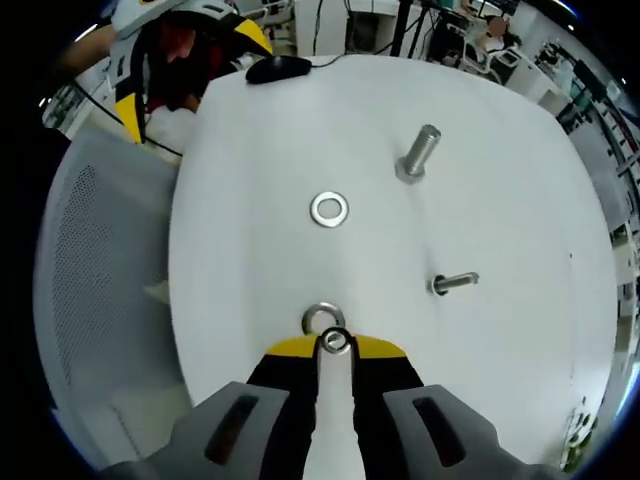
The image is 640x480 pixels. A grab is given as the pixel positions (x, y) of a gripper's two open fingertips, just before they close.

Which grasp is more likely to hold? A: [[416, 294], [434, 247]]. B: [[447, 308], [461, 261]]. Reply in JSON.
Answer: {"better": "B", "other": "misses"}

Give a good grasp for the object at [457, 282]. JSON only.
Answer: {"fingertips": [[452, 262], [458, 300]]}

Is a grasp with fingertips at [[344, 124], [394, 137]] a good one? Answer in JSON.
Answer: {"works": false, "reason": "misses"}

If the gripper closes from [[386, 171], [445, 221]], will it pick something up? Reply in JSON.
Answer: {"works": false, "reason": "misses"}

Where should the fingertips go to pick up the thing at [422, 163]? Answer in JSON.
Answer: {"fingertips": [[395, 144], [443, 163]]}

